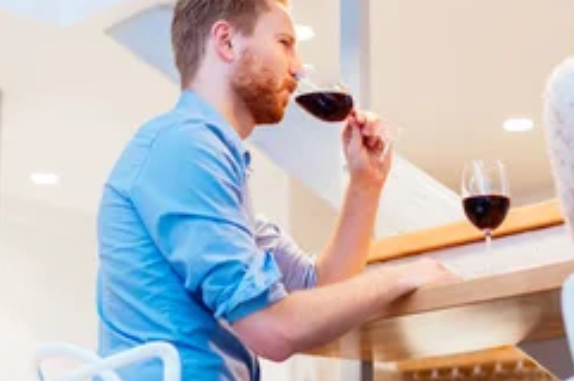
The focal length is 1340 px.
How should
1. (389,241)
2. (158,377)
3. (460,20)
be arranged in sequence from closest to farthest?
(158,377) → (389,241) → (460,20)

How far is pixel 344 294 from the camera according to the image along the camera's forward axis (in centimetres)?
157

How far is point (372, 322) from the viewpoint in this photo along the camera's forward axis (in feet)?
5.85

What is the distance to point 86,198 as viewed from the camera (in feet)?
20.7

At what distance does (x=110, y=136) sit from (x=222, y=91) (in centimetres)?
374

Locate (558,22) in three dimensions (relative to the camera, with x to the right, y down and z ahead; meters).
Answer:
(0.93, -0.57, 4.63)

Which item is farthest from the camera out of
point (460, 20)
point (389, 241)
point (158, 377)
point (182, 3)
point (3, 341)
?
point (3, 341)

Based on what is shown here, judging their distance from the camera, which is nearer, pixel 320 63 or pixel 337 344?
pixel 337 344

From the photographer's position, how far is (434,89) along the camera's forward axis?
17.5 ft

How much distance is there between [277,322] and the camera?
1515mm

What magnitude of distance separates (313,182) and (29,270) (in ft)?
9.60

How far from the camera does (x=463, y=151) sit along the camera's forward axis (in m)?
6.11

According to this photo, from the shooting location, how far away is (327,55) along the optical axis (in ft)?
16.1

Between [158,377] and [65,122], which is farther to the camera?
[65,122]

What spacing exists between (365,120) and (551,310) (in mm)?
449

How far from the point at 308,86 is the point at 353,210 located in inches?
7.6

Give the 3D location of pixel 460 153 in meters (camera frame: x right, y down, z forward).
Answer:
(0.79, -0.17, 6.14)

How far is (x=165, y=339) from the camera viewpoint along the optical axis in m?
1.58

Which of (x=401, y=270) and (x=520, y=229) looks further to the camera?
(x=520, y=229)

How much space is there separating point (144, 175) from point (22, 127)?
3.89m

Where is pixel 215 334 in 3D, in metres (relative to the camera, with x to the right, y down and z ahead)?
(-0.09, 0.17, 1.60)

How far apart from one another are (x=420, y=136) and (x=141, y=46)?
190 cm

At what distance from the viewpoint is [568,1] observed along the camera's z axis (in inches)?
174
